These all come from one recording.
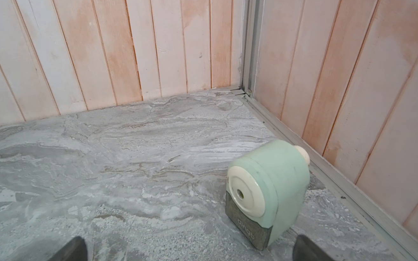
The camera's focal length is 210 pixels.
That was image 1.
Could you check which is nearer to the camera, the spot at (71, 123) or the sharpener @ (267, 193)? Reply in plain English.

The sharpener @ (267, 193) sits closer.

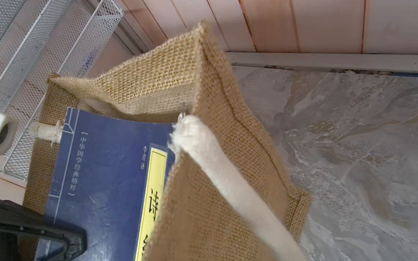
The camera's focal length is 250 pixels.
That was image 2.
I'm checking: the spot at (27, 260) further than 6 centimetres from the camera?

Yep.

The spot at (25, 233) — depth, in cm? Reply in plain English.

That's 13.6 centimetres.

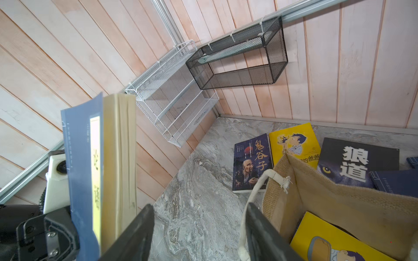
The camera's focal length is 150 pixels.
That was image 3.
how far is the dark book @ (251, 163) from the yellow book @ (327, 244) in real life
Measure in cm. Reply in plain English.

28.3 centimetres or so.

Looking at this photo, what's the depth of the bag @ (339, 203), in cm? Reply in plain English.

26.4 centimetres.

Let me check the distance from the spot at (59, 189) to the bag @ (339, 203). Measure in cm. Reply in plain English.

~45.2 centimetres

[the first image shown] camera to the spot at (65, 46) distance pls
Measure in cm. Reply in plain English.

The depth is 43.4 centimetres.

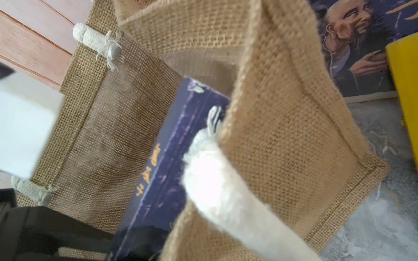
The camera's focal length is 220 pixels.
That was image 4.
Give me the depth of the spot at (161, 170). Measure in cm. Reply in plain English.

10.2 centimetres from the camera.

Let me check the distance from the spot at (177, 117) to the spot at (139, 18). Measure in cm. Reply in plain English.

They're about 4.3 centimetres apart.

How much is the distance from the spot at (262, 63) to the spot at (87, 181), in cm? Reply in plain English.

19.9 centimetres

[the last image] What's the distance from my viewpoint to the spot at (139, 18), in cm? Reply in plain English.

I'd say 9.5 centimetres.

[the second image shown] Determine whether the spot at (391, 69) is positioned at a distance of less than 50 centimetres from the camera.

Yep.

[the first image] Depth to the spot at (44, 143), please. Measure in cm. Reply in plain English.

Around 37.1 centimetres.

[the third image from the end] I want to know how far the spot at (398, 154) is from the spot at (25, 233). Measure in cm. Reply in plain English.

Around 33.8 centimetres, point to point.

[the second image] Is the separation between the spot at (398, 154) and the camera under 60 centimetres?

Yep.

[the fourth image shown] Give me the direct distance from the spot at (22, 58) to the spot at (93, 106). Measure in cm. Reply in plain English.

I get 31.1 centimetres.

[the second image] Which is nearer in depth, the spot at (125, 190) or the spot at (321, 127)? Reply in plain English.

The spot at (125, 190) is closer to the camera.

